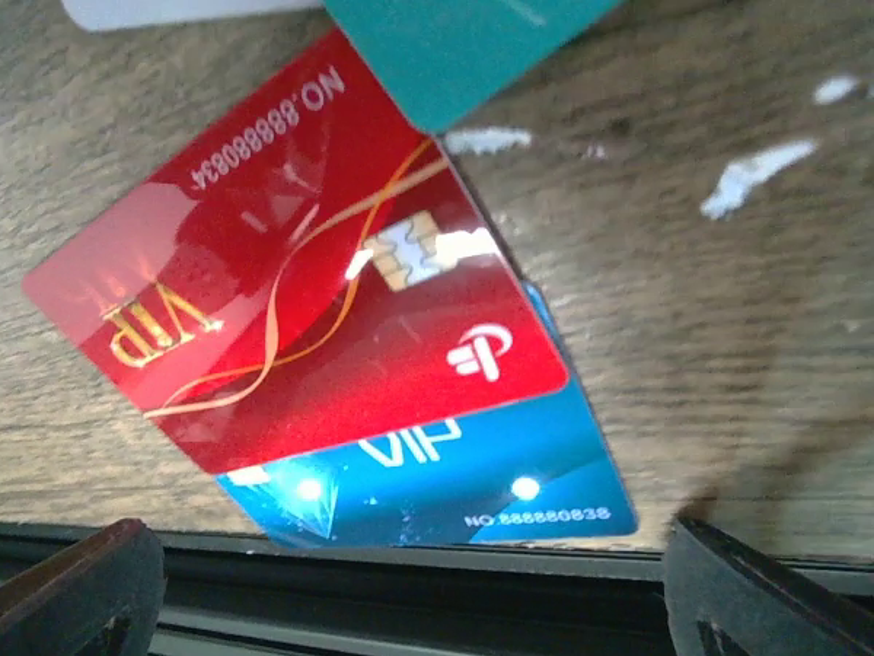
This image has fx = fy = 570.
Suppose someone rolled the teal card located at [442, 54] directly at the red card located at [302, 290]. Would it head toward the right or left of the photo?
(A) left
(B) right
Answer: A
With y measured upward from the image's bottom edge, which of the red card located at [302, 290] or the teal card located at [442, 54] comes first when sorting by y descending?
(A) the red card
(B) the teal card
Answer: B
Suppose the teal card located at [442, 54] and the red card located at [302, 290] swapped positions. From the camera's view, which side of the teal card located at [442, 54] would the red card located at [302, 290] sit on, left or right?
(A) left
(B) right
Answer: B
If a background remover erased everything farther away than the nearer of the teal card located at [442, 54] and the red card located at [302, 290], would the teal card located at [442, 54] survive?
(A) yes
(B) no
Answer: A
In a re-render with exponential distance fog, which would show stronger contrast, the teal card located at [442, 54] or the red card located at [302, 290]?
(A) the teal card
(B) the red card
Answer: A
